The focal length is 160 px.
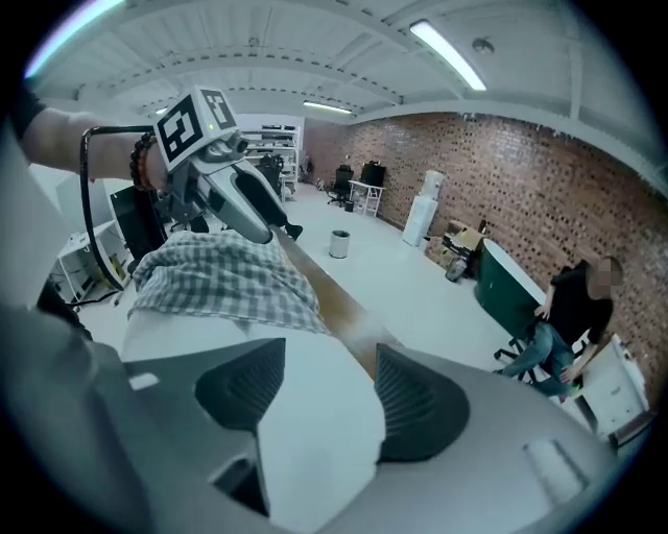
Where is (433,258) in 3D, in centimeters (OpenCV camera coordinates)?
(177.2, -5.5, 245.1)

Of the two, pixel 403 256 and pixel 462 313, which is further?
pixel 403 256

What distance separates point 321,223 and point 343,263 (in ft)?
4.707

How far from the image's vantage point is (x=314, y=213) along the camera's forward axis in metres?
3.746

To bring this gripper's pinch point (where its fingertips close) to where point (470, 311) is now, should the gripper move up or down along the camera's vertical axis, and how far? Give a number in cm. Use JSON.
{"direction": "down", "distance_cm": 57.0}

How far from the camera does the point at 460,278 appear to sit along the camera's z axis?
2093 millimetres

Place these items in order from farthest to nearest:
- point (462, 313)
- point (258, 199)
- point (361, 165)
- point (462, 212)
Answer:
point (361, 165)
point (462, 212)
point (462, 313)
point (258, 199)

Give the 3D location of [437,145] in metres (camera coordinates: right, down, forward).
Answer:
(2.082, -2.283, 2.307)

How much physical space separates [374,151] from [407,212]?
2.135 m

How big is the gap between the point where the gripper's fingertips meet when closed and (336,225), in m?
3.201

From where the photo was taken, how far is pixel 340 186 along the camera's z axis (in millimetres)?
4607

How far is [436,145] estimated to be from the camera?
232.7 centimetres

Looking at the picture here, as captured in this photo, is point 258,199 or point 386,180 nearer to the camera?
point 258,199

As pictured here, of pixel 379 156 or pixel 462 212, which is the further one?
pixel 379 156

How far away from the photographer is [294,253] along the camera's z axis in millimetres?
729

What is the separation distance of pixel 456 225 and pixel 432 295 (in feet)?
4.125

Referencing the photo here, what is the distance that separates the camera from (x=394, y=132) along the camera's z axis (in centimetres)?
313.5

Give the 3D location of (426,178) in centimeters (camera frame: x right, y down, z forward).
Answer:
(169.7, -148.6, 237.7)

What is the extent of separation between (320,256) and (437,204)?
249.5 cm

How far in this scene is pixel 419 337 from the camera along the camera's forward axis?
1223mm

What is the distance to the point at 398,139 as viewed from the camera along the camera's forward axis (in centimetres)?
307.6

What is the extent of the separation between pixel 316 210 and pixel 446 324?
3.674 meters

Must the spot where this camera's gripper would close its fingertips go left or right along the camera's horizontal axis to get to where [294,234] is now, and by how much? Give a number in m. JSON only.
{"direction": "left", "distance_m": 0.544}

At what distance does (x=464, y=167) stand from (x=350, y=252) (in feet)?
8.438

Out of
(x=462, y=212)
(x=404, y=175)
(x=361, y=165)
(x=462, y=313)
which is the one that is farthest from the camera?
(x=361, y=165)

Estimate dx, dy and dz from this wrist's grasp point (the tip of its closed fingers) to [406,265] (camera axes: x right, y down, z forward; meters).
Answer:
(1.134, 0.010, 2.129)

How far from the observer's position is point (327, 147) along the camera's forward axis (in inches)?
239.10
